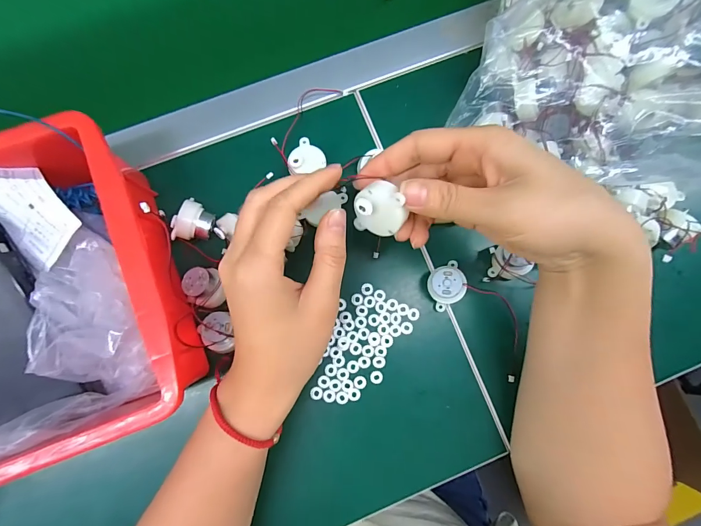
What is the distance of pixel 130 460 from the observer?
286 millimetres

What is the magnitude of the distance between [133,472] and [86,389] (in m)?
0.087

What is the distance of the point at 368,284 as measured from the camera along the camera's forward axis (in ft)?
0.989

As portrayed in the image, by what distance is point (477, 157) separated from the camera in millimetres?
191

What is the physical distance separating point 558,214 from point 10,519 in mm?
447

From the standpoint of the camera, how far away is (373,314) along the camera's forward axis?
299 mm

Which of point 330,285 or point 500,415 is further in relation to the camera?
point 500,415

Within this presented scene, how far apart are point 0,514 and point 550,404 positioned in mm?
430

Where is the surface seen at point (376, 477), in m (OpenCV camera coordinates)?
(0.022, 0.177, 0.282)

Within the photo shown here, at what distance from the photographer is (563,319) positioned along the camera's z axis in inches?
8.67

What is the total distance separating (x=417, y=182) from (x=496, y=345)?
0.191 meters

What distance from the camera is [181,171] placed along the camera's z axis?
30.6 cm

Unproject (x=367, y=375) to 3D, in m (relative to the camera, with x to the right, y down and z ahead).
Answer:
(0.015, 0.096, 0.293)

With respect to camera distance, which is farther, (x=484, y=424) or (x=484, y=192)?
(x=484, y=424)

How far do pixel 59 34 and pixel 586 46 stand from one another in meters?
0.621

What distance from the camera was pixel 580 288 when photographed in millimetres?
205

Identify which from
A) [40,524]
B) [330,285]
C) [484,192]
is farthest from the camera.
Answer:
[40,524]

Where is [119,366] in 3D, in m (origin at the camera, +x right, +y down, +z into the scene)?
(-0.181, 0.081, 0.269)

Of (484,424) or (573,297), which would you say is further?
(484,424)

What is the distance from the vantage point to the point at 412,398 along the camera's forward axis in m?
0.293

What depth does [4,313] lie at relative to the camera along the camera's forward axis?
0.234 metres

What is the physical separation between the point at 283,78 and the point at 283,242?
204 mm

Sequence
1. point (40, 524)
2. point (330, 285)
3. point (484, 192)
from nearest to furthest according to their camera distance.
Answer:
point (484, 192) < point (330, 285) < point (40, 524)
